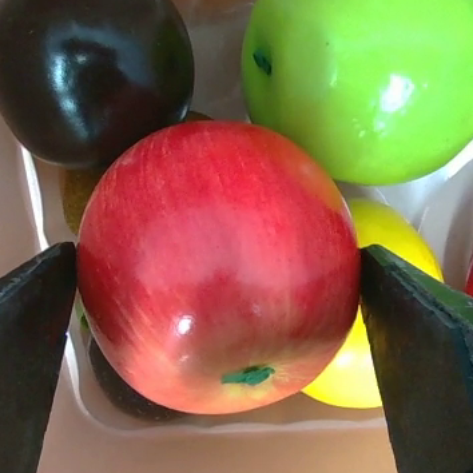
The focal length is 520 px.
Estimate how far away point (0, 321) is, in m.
0.10
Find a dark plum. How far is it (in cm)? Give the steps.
Position in the image: (86, 58)
Opposite edges: (0, 110), (175, 4)
Span in the image = sqrt((175 - 0)**2 + (110 - 4)**2) = 205 px
Actual span ~ 6.3 cm
Depth = focal length * actual span / span in the image = 520 * 6.3 / 205 = 16.0 cm
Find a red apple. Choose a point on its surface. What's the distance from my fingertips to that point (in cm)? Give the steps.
Where the fingertips would meet: pixel (218, 259), depth ~ 14.9 cm
Red apple: pixel (222, 191), depth ~ 11.9 cm
Forward = object depth - fingertip depth = 11.9 - 14.9 = -3.0 cm
Right of the fingertips ~ 0.1 cm
Down from the fingertips ~ -1.9 cm
Total distance = sqrt(forward**2 + right**2 + down**2) = sqrt((-3.0)**2 + 0.1**2 + (-1.9)**2) = 3.6 cm
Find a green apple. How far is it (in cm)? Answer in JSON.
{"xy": [370, 58], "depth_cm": 14.0}
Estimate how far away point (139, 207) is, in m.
0.12
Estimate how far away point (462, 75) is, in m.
0.14
